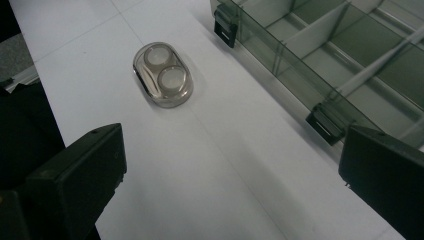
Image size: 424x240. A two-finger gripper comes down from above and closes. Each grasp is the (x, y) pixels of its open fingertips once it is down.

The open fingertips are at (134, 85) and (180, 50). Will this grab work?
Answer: Yes

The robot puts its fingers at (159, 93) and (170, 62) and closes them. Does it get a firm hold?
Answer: No

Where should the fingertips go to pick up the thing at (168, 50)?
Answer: [[135, 95], [194, 59]]

